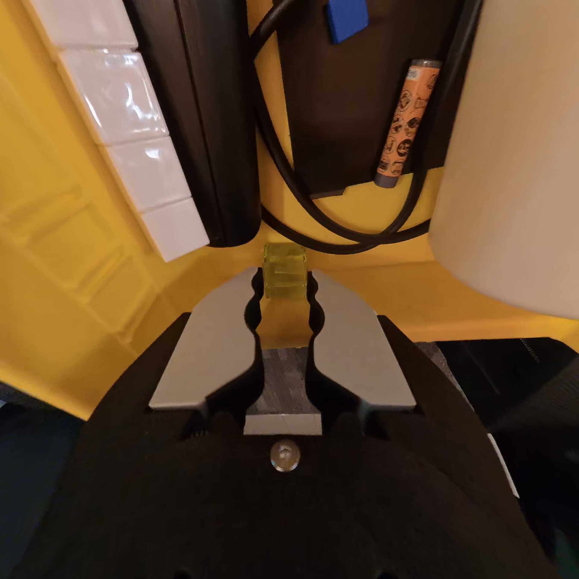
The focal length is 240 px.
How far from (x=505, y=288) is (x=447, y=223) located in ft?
0.087

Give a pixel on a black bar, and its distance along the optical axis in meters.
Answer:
(216, 125), 0.086 meters

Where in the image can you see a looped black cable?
[335, 229]

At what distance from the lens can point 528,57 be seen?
0.169 ft

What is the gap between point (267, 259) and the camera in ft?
0.437

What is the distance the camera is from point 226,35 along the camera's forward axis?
0.238 feet

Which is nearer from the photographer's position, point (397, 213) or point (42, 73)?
point (42, 73)

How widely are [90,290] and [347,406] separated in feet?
0.300

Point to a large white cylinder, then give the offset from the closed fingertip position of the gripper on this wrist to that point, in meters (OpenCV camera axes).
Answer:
(514,156), offset (0.056, -0.023, -0.086)

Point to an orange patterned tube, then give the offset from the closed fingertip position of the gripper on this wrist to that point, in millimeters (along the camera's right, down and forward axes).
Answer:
(404,125), offset (46, -55, -49)

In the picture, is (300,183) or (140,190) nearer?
(140,190)

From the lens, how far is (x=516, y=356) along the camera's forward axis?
0.234 metres

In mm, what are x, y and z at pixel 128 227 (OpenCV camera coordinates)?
(-65, -25, 98)

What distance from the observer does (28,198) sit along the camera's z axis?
67 mm

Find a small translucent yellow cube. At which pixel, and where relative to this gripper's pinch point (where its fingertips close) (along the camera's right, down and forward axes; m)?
[284, 272], offset (-0.001, 0.000, -0.013)

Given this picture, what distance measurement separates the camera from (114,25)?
64 mm

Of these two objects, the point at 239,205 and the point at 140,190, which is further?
the point at 239,205

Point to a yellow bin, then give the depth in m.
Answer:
(72, 250), 0.078 m

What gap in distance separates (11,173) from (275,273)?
0.316 feet

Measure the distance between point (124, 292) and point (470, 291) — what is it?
170mm

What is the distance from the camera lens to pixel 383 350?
78 mm

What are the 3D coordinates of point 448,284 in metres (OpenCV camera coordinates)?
(0.092, -0.003, 0.140)

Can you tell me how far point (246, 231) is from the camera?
116mm
